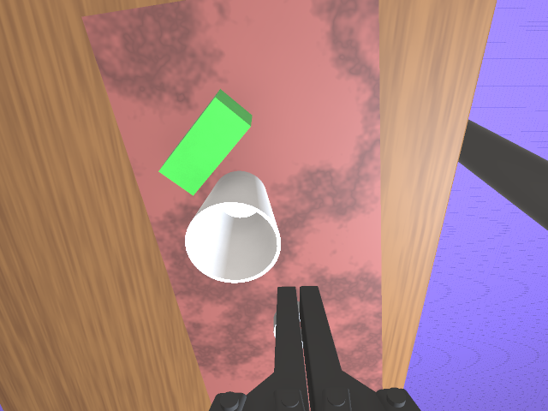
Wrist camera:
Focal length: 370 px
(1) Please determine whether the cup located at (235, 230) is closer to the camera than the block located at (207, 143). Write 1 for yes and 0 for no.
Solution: 0
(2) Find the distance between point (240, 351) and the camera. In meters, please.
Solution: 0.477 m.
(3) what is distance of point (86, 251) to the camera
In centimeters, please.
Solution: 40.3 cm.
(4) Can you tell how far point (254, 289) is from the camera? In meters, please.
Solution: 0.432 m.
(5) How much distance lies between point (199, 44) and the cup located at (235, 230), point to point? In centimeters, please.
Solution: 17.0 cm.
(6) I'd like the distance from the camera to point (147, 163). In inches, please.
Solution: 14.1 in.
